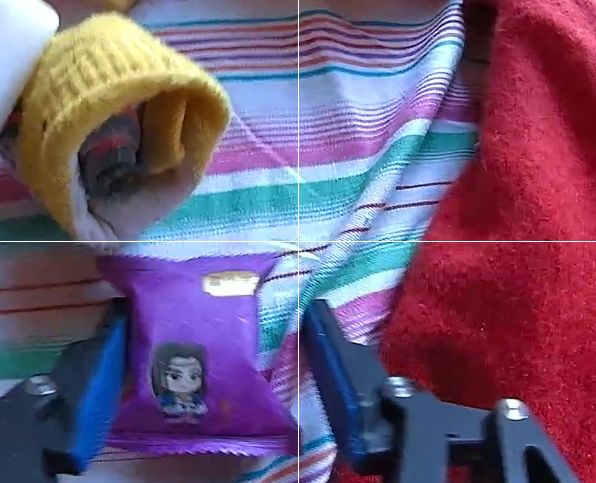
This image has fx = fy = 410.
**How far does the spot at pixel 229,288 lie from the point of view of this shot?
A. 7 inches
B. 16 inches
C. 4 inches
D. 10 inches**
C. 4 inches

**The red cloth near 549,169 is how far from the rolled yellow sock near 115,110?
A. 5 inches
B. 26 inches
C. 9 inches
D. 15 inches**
A. 5 inches

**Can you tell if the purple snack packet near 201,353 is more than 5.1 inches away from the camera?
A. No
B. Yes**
A. No

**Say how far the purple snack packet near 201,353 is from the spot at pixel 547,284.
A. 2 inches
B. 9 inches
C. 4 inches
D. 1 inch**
C. 4 inches

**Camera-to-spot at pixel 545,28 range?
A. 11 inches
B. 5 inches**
B. 5 inches

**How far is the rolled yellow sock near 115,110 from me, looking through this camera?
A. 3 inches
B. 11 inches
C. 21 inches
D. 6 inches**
A. 3 inches

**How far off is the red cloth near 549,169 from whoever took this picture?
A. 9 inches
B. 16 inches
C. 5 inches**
C. 5 inches

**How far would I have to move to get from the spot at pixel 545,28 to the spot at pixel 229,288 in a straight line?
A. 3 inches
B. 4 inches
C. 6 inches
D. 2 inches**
C. 6 inches

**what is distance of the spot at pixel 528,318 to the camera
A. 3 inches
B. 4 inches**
B. 4 inches

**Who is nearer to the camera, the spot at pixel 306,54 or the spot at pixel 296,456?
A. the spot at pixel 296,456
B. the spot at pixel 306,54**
A. the spot at pixel 296,456

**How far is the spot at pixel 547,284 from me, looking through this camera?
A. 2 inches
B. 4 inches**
B. 4 inches

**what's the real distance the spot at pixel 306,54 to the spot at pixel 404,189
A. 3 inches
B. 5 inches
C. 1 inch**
A. 3 inches

